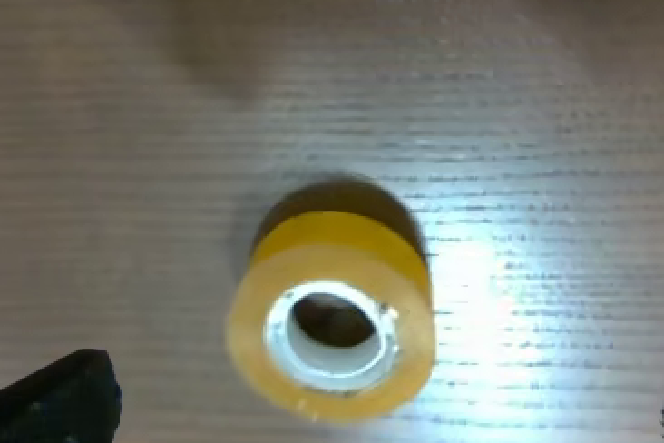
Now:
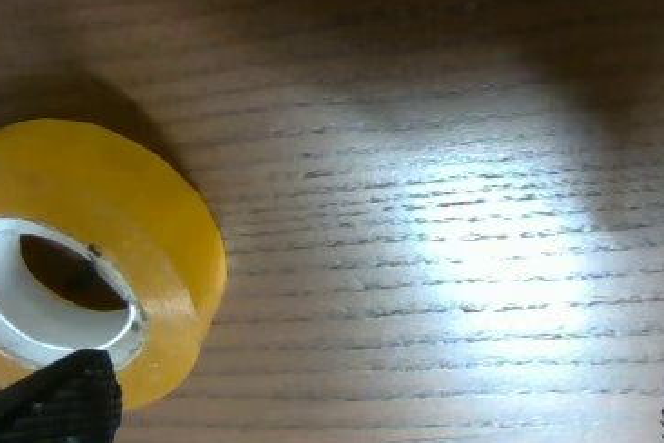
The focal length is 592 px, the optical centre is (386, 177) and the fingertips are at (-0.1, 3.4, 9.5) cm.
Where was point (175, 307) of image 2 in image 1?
[421, 337]
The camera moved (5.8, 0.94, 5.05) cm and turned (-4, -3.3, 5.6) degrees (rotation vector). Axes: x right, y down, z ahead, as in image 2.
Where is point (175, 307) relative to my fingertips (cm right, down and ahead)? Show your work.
Same point in image 1: (421, 337)
Lens distortion: small
Corrected for the turn = (421, 337) rotated by (4, 3.3, -5.6) degrees = (468, 288)
Disparity in x = 468 - 175 = 293 px
Pixels from centre = 468 - 386 = 82 px
Depth = (focal length × move right - pixels from centre × move ahead) / disparity = (592 × 5.8 - 82 × 5.05) / 293 = (3433.6 - 414.1) / 293 = 3019.5 / 293 = 10.3 cm
Right of the camera = (x - centre x) × depth / focal length = (175 - 386) × 10.3 / 592 = -3.7 cm
Down from the camera = (y - centre y) × depth / focal length = (307 - 177) × 10.3 / 592 = 2.3 cm
From the fingertips = (right, down, depth) - fingertips = (-3.7, 2.3, 10.3) - (-0.1, 3.4, 9.5) = (-3.6, -1.1, 0.8) cm
Would the fingertips close on that exact spot? maybe
